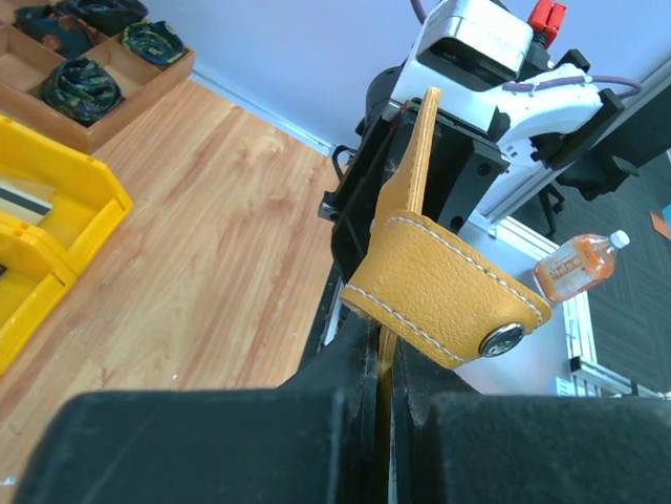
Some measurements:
If this photo were printed mirror-reversed across a two-page spread, which page would the orange bottle at (579,265) be on, right or left? Left
Swinging the camera left or right: which one points it more at the orange bottle at (579,265)? Right
